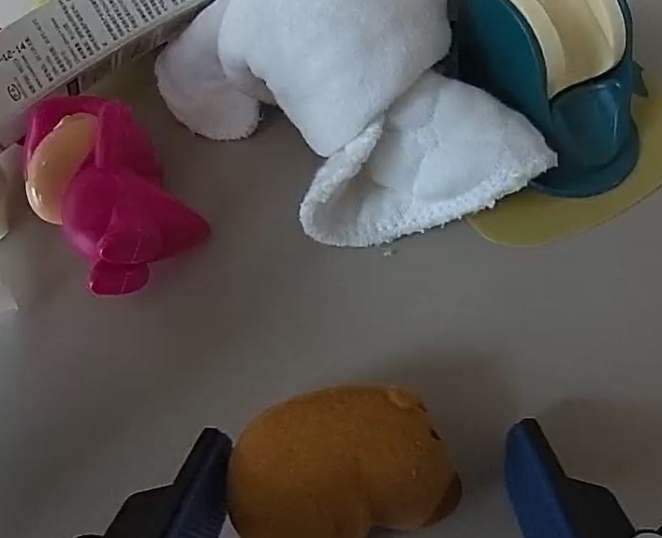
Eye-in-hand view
Prompt: More than 0.12 metres between the camera and the point at column 639, row 15?
A) Yes B) No
Response: A

Prompt: What distance separates the yellow mat near column 620, row 197 from the camera?
A) 0.141 metres B) 0.071 metres
Response: A

Prompt: What's the camera's distance to the grey counter near column 463, row 320?
A) 0.137 metres B) 0.082 metres C) 0.229 metres
Response: A

Prompt: Range to the brown plush toy near column 342, row 479?
A) 0.101 metres B) 0.050 metres C) 0.071 metres D) 0.144 metres
Response: A

Prompt: How far is the point at column 388, row 265 from me, looking through this camera?
A) 0.147 metres B) 0.067 metres
Response: A

Prompt: Which is nearer to the camera, would you say: the point at column 37, row 141 or the point at column 613, row 472?
A) the point at column 37, row 141 B) the point at column 613, row 472
Response: B

Prompt: distance camera the point at column 404, row 364
A) 0.135 metres B) 0.064 metres
Response: A

Prompt: Between the brown plush toy near column 342, row 479 and the point at column 352, row 449, what's the distance?
Response: 0.006 metres.

